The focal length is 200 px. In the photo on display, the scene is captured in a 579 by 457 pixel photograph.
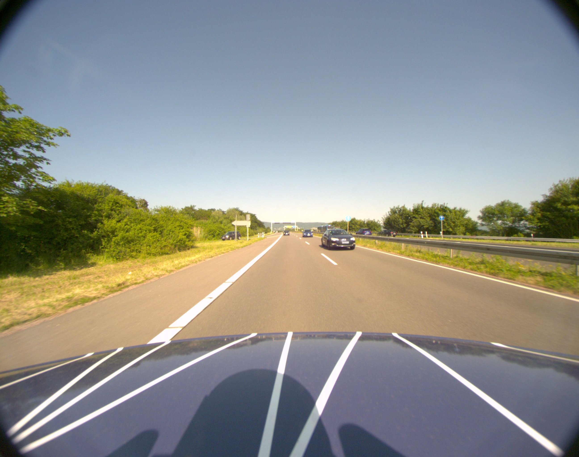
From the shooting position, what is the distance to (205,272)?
8255mm

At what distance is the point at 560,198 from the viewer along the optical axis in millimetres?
26375

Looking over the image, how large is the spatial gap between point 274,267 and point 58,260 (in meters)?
12.5

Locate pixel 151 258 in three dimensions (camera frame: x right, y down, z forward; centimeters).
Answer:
(-931, 184, 1357)

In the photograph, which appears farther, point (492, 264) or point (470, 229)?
point (470, 229)

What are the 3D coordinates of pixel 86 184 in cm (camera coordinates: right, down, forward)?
(-1530, -348, 1522)

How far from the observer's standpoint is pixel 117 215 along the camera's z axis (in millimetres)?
14170

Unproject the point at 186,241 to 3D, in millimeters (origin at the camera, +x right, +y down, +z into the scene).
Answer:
(-8570, 888, 16805)

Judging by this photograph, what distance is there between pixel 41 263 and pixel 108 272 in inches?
209

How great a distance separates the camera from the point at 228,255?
13.8 metres

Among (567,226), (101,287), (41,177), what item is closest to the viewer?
(101,287)

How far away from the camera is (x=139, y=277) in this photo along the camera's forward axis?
8.34 meters

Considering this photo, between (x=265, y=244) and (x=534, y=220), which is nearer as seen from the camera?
(x=265, y=244)

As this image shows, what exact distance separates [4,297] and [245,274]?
7.18m

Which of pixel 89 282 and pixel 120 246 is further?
pixel 120 246

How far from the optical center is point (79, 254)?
11868mm

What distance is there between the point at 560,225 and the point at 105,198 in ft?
180

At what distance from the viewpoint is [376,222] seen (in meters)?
64.0

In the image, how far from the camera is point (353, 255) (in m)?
12.0

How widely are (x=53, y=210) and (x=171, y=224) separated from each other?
687 cm

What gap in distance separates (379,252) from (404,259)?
2.84 meters

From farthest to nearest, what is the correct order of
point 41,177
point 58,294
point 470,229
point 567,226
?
point 470,229 > point 567,226 > point 41,177 > point 58,294

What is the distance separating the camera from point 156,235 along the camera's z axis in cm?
1487
